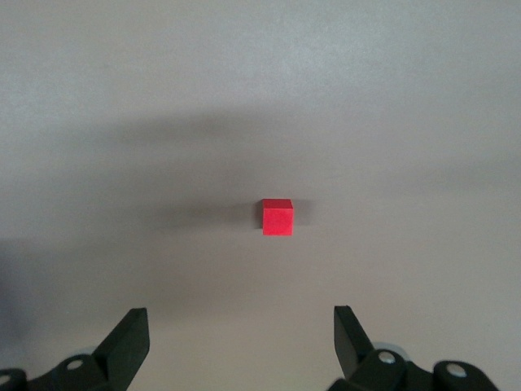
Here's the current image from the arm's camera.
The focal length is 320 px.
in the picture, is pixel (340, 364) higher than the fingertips No
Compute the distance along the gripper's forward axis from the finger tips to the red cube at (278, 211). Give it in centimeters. 21cm
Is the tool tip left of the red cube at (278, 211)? Yes
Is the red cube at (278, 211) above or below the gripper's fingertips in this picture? Above
